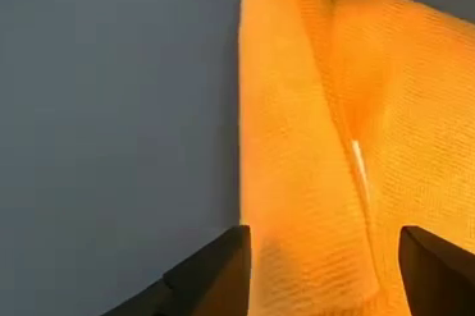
In 3D, how far are the fingertips from the cloth at pixel (421,126)? Round it.
The cloth at pixel (421,126) sits 8 cm from the gripper's fingertips.
